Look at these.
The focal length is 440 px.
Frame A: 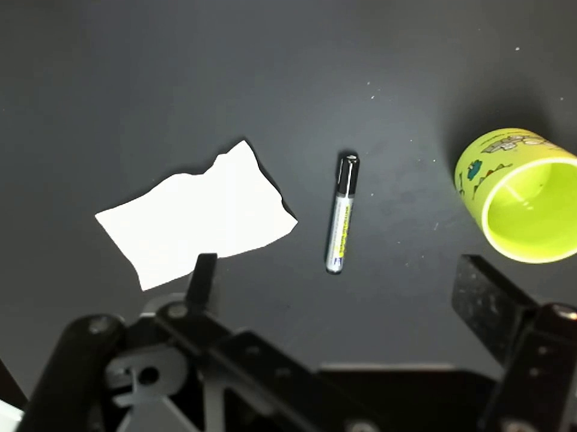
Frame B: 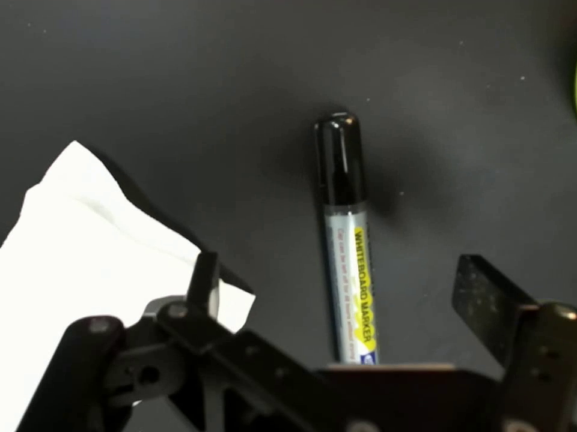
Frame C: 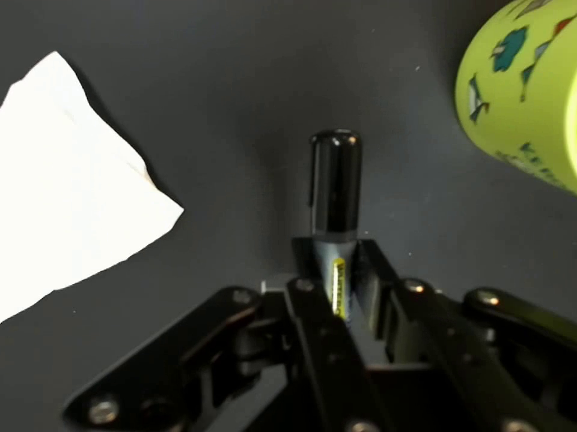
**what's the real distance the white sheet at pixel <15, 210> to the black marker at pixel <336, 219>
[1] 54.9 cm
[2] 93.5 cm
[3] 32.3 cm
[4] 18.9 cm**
4

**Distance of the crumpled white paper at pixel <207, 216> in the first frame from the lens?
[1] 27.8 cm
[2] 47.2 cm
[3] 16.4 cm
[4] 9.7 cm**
2

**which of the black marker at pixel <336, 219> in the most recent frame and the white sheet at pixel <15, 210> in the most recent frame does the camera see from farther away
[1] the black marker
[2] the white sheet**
2

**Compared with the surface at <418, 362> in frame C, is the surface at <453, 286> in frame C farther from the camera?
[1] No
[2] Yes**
2

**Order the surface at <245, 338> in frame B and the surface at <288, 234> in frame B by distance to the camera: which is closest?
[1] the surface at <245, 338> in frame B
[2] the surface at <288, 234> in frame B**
1

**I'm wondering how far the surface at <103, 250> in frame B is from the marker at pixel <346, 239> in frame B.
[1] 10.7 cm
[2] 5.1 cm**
1

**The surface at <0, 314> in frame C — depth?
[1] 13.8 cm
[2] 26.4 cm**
2

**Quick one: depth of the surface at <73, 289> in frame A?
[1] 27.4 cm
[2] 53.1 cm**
2

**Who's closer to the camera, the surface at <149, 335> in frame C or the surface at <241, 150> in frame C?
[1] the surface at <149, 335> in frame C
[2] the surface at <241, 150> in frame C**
2

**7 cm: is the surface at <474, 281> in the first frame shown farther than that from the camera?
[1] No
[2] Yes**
2

